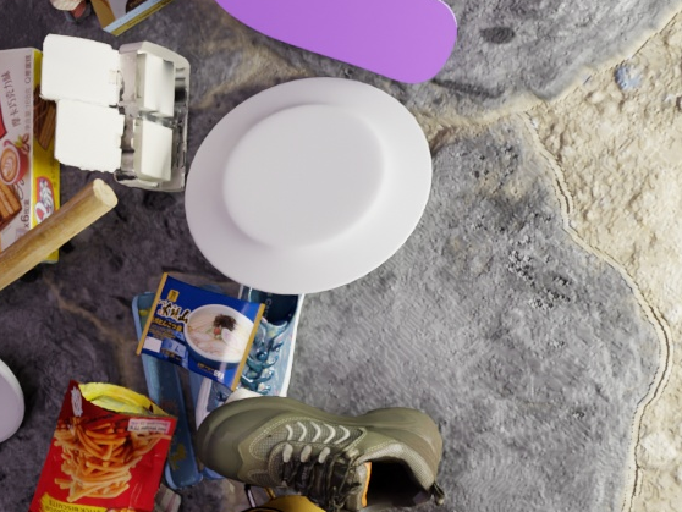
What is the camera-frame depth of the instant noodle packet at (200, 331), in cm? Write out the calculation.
Opposite edges: (150, 307), (252, 342)
Physical size parallel to the image plane ≈ 10.6 cm
Apparent size = √((252 − 150)² + (342 − 307)²) = 108 px
Focal length ≈ 1120 px
Distance = focal length × physical size ÷ apparent size = 1120 × 10.6 ÷ 108 = 109.9 cm
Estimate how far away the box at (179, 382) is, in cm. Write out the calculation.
Opposite edges: (152, 292), (188, 487)
Physical size parallel to the image plane ≈ 20.7 cm
Apparent size = √((188 − 152)² + (487 − 292)²) = 198 px
Distance = focal length × physical size ÷ apparent size = 1120 × 20.7 ÷ 198 = 117.1 cm
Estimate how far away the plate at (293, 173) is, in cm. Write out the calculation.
Opposite edges: (185, 185), (431, 185)
Physical size parallel to the image plane ≈ 23.7 cm
Apparent size = 431 − 185 = 246 px
Distance = focal length × physical size ÷ apparent size = 1120 × 23.7 ÷ 246 = 107.9 cm
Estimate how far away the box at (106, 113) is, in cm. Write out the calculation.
Opposite edges: (139, 41), (139, 188)
Physical size parallel to the image plane ≈ 14.8 cm
Apparent size = 188 − 41 = 147 px
Distance = focal length × physical size ÷ apparent size = 1120 × 14.8 ÷ 147 = 112.8 cm
